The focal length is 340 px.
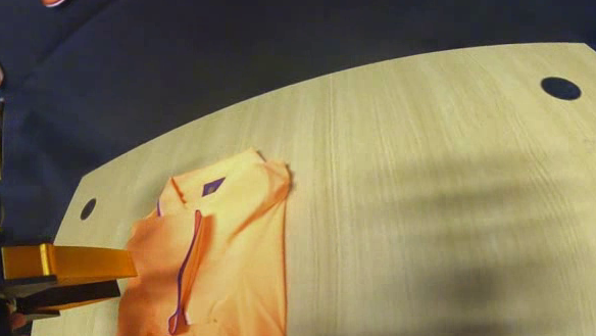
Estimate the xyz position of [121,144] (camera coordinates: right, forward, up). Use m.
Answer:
(-0.391, 0.656, 0.078)

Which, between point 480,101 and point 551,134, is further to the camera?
point 480,101

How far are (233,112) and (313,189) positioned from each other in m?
0.279

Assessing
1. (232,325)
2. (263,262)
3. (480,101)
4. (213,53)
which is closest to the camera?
(232,325)

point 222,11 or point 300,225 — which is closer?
point 300,225

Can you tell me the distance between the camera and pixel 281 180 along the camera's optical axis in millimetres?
345

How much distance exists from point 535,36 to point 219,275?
1.874ft

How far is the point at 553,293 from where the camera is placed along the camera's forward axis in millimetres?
168

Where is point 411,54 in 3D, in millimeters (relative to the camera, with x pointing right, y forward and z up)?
(164, 458, 206)

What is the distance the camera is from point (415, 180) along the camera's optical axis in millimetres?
297

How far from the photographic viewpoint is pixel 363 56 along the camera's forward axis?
47.2 cm

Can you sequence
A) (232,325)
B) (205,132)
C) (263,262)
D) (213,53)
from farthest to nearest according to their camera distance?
(205,132)
(213,53)
(263,262)
(232,325)

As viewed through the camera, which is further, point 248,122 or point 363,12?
point 248,122

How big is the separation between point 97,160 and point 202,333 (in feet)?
2.053

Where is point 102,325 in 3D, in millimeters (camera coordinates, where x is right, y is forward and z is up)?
(-286, 349, -224)

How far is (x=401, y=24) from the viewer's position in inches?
16.07

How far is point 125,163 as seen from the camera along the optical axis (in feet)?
2.110

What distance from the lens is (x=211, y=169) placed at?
445mm

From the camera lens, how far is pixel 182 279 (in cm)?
30.9

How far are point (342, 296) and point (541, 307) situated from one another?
16.1 centimetres

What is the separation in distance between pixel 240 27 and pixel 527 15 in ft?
1.323

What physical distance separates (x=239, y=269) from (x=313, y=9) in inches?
14.74

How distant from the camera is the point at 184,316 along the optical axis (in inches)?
11.34
